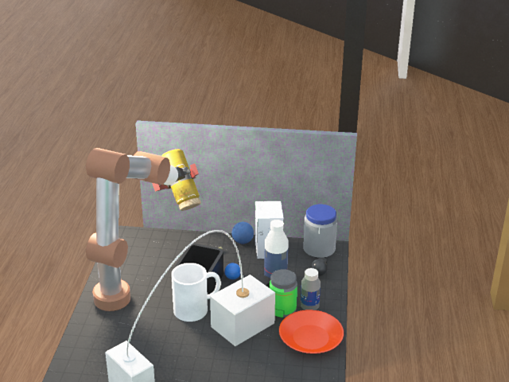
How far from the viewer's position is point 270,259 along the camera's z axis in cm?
198.7

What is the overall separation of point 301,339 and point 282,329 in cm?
4.5

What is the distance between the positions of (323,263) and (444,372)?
1.16 meters

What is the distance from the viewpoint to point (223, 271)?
2059mm

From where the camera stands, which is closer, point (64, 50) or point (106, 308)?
point (106, 308)

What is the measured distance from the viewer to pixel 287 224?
8.583 ft

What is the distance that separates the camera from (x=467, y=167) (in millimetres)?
4190

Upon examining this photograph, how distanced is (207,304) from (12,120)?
2.98 meters

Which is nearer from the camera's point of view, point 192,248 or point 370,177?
point 192,248

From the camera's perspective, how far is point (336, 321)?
6.204ft

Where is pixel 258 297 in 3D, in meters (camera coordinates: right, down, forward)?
(0.008, 0.233, 1.849)

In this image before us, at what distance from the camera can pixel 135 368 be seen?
1669 millimetres

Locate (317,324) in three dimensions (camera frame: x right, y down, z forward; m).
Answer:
(0.143, 0.301, 1.904)

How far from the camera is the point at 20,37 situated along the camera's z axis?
559.5 cm

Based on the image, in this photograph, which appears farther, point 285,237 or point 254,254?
point 254,254

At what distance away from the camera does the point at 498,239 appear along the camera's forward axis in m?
3.67

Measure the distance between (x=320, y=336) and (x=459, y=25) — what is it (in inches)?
134.37
